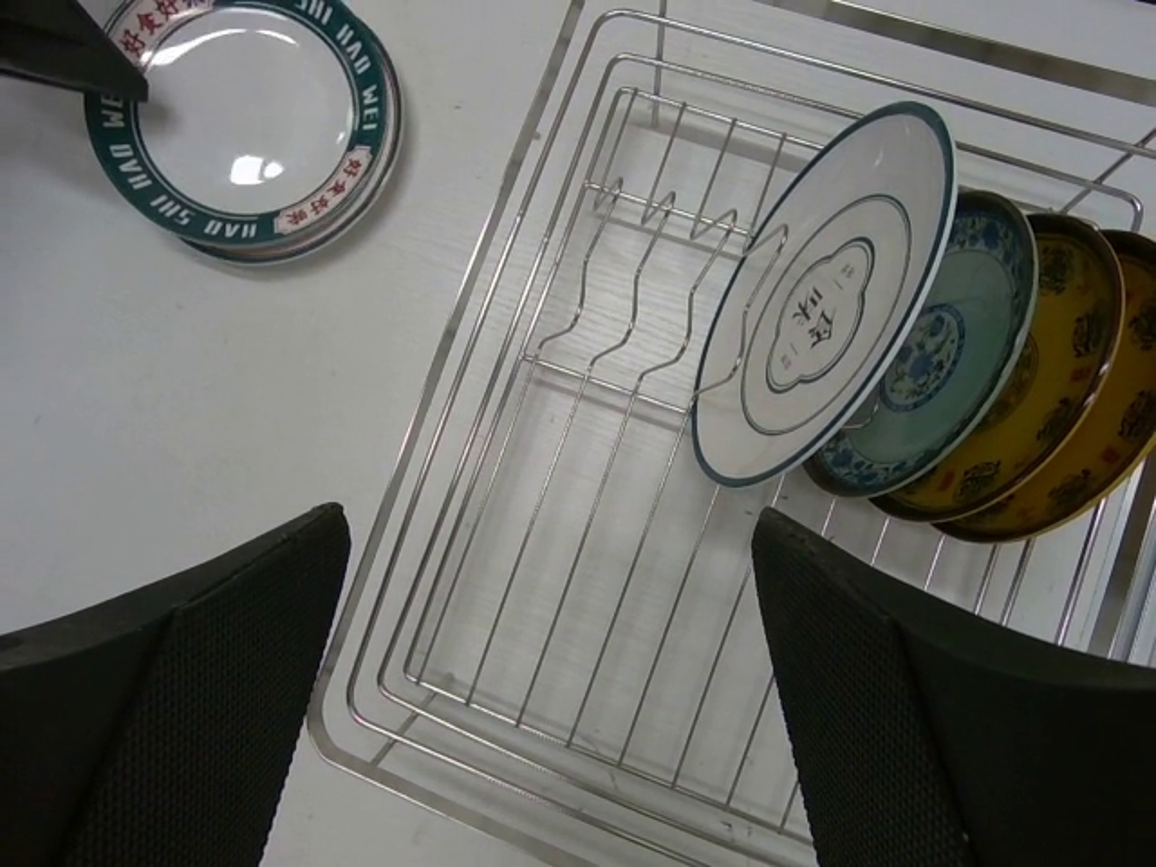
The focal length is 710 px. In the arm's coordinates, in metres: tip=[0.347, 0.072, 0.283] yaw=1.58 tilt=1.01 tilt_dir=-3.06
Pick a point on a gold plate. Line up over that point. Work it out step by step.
Gold plate: pixel (1066, 360)
Where the gripper would land: (618, 529)
Offset right in the image ~ 0.192 m
Offset up in the image ~ 0.070 m
Image right, in the arm's axes = (cos(yaw), sin(yaw)) = (cos(1.58), sin(1.58)) = (-0.009, 1.000)
Image up, in the arm's axes = (-sin(yaw), cos(yaw)) = (-1.000, -0.009)
Move = offset right * image right + offset up * image up = 0.192 * (-0.009, 1.000) + 0.070 * (-1.000, -0.009) = (-0.072, 0.191) m
New position = tip + move = (0.347, 0.072) + (-0.072, 0.191) = (0.275, 0.263) m
Distance to move = sqrt((-0.072)**2 + 0.191**2) = 0.204 m
Already lined up (within 0.02 m)? 0.204 >= 0.02, so no
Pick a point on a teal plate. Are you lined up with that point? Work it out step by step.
Teal plate: pixel (952, 365)
Where the gripper would land: (618, 529)
Offset right in the image ~ 0.152 m
Offset up in the image ~ 0.072 m
Image right, in the arm's axes = (cos(yaw), sin(yaw)) = (cos(1.58), sin(1.58)) = (-0.009, 1.000)
Image up, in the arm's axes = (-sin(yaw), cos(yaw)) = (-1.000, -0.009)
Move = offset right * image right + offset up * image up = 0.152 * (-0.009, 1.000) + 0.072 * (-1.000, -0.009) = (-0.073, 0.151) m
New position = tip + move = (0.347, 0.072) + (-0.073, 0.151) = (0.274, 0.223) m
Distance to move = sqrt((-0.073)**2 + 0.151**2) = 0.168 m
Lined up (within 0.02 m)? 0.168 >= 0.02, so no
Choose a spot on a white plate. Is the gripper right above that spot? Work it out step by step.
White plate: pixel (820, 306)
Where the gripper would land: (618, 529)
Offset right in the image ~ 0.097 m
Offset up in the image ~ 0.101 m
Image right, in the arm's axes = (cos(yaw), sin(yaw)) = (cos(1.58), sin(1.58)) = (-0.009, 1.000)
Image up, in the arm's axes = (-sin(yaw), cos(yaw)) = (-1.000, -0.009)
Move = offset right * image right + offset up * image up = 0.097 * (-0.009, 1.000) + 0.101 * (-1.000, -0.009) = (-0.102, 0.096) m
New position = tip + move = (0.347, 0.072) + (-0.102, 0.096) = (0.245, 0.168) m
Distance to move = sqrt((-0.102)**2 + 0.096**2) = 0.140 m
Lined up (within 0.02 m)? 0.140 >= 0.02, so no
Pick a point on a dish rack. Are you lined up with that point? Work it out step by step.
Dish rack: pixel (548, 672)
Where the gripper would land: (618, 529)
Offset right in the image ~ -0.041 m
Offset up in the image ~ -0.085 m
Image right, in the arm's axes = (cos(yaw), sin(yaw)) = (cos(1.58), sin(1.58)) = (-0.009, 1.000)
Image up, in the arm's axes = (-sin(yaw), cos(yaw)) = (-1.000, -0.009)
Move = offset right * image right + offset up * image up = -0.041 * (-0.009, 1.000) + (-0.085) * (-1.000, -0.009) = (0.085, -0.040) m
New position = tip + move = (0.347, 0.072) + (0.085, -0.040) = (0.432, 0.032) m
Distance to move = sqrt(0.085**2 + (-0.040)**2) = 0.094 m
Lined up (within 0.02 m)? 0.094 >= 0.02, so no
